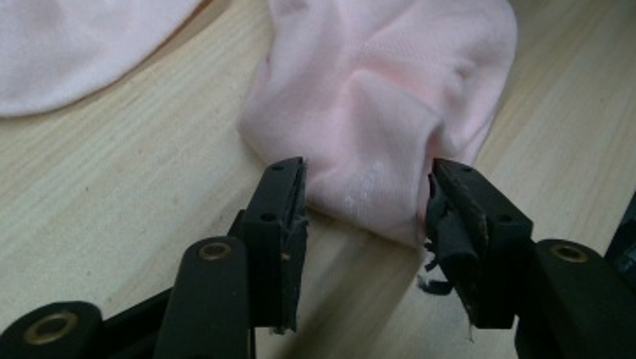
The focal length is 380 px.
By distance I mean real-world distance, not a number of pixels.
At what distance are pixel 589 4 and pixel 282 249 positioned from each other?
0.167 meters

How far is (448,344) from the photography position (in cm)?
10.6

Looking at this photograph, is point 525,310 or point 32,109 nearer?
point 525,310

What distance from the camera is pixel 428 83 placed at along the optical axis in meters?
0.102

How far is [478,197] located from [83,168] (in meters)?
0.107

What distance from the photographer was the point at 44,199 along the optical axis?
0.359 feet

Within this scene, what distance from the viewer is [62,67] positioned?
0.397 feet

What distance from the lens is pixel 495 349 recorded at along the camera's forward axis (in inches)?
4.21

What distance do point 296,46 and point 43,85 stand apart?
3.21 inches

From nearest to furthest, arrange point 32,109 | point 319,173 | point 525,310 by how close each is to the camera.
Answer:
point 525,310 → point 319,173 → point 32,109

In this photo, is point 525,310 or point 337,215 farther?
point 337,215

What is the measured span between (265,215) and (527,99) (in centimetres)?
11.2

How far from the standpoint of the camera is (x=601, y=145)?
0.429 ft

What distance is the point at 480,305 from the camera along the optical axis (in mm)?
68

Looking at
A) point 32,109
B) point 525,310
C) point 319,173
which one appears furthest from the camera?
point 32,109

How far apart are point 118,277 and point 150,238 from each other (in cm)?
1.2

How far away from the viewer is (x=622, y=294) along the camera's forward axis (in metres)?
0.053

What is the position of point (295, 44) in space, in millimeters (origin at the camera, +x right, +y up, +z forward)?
(-6, 35, 98)

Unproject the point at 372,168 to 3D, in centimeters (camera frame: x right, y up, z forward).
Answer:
(1.4, 0.3, 9.4)

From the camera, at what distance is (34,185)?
110mm

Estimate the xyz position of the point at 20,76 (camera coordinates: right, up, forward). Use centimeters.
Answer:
(-9.1, 3.2, 11.9)

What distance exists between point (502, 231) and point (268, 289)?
4.2 centimetres

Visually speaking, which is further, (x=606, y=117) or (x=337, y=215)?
(x=606, y=117)
